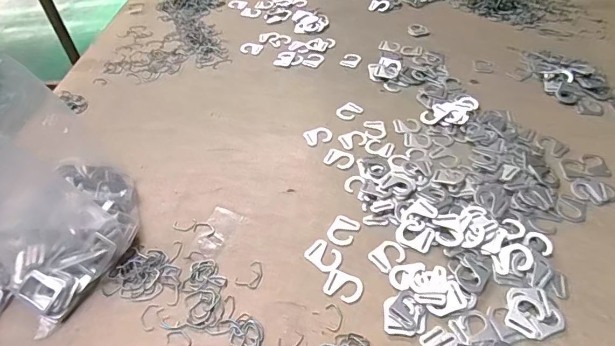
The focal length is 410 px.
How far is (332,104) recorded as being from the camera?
2.464 ft

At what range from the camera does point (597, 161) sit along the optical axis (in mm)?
631

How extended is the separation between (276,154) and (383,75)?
0.290 m

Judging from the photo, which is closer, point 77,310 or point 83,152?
point 77,310

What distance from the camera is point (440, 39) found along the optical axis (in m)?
0.909

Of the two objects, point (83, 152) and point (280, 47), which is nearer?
point (83, 152)

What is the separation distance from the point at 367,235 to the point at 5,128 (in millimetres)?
468

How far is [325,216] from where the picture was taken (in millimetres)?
578

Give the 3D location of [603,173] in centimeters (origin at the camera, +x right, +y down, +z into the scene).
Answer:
(44.1, 0.1, 61.4)

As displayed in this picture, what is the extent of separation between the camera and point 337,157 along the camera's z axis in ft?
2.164

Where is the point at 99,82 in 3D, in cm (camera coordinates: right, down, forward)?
(-43.1, -18.7, 85.3)

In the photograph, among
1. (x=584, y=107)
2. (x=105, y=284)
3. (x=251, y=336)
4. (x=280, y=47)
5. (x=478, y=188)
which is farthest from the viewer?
(x=280, y=47)

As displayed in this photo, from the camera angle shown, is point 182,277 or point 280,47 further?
point 280,47

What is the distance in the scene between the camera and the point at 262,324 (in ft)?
1.563

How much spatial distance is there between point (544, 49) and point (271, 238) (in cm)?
69.6

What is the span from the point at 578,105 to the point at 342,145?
425 mm

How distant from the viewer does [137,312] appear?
495 mm

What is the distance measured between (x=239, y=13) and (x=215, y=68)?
250 millimetres

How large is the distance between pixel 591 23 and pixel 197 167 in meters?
0.906

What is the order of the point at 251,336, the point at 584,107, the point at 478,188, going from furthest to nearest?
1. the point at 584,107
2. the point at 478,188
3. the point at 251,336

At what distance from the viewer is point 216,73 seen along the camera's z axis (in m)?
0.859

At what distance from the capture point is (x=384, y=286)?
0.501 metres

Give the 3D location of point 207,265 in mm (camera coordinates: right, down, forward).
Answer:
(-129, 120, 531)
